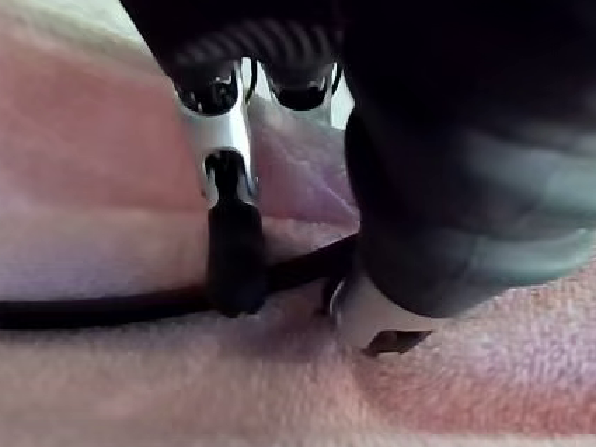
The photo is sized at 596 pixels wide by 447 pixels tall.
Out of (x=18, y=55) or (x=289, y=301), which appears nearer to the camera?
(x=289, y=301)

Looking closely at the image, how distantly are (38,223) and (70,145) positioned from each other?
3.1 centimetres

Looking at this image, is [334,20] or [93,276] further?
[93,276]

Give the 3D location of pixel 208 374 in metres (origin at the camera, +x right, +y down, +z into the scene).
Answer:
(-0.024, 0.041, 0.117)

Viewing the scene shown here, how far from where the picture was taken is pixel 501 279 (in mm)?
69

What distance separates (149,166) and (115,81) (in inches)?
1.44

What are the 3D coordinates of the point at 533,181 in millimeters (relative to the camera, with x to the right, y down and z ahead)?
(32, -6, 54)

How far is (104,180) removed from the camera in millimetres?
160

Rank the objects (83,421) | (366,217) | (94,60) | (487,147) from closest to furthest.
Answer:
1. (487,147)
2. (366,217)
3. (83,421)
4. (94,60)

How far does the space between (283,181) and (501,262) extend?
0.086 meters

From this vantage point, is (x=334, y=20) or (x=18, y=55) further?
(x=18, y=55)

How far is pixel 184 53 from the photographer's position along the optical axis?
0.087m

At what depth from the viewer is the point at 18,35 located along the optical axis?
0.177 meters

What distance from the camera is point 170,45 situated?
8.5cm

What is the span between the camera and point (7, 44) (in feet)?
0.581

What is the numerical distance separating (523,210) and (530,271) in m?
0.016

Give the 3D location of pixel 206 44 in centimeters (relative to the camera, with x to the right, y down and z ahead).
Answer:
(-1.6, -3.2, 8.2)

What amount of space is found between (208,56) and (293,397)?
8.2cm

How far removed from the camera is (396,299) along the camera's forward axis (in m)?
0.083

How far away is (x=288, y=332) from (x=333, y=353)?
1.5 cm

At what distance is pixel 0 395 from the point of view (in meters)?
0.114

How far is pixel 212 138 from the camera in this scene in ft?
0.403

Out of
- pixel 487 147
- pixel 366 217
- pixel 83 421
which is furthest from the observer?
pixel 83 421
